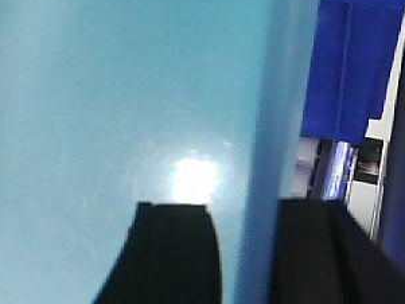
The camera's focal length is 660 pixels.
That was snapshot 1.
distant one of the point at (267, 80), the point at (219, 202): The point at (219, 202)
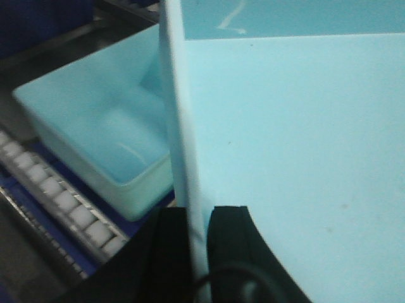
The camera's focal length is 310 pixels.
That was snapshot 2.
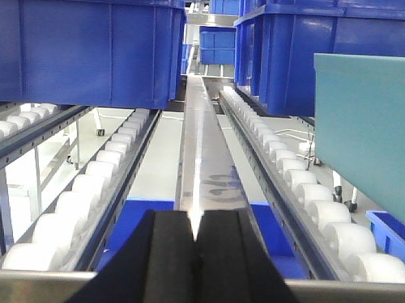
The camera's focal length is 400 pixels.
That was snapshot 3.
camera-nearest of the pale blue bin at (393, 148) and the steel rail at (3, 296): The steel rail
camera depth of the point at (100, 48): 59.1 cm
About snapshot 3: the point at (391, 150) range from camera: 30.5 cm
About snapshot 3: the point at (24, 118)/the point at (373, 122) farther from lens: The point at (24, 118)
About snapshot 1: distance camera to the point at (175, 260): 9.6 cm
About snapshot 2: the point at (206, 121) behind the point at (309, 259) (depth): 3.7 cm
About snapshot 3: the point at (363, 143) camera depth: 35.0 cm
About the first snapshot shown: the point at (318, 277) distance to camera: 9.3 cm
